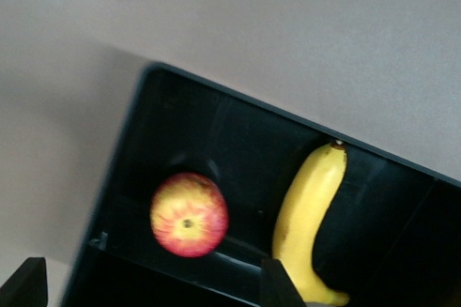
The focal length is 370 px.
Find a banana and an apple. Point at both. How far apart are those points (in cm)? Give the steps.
Banana: at (318, 178), depth ≈ 33.6 cm
Apple: at (189, 209), depth ≈ 32.1 cm
Offset across the image ≈ 12.3 cm
Depth offset = 33.6 − 32.1 = 1.5 cm
Straight-line distance = √(offset across the image² + depth offset²) = √(12.3² + 1.5²) = 12.4 cm
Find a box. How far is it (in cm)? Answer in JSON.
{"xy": [393, 247], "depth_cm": 39.2}
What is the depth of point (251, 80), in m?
0.353
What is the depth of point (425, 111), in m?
0.353
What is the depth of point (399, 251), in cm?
38.4
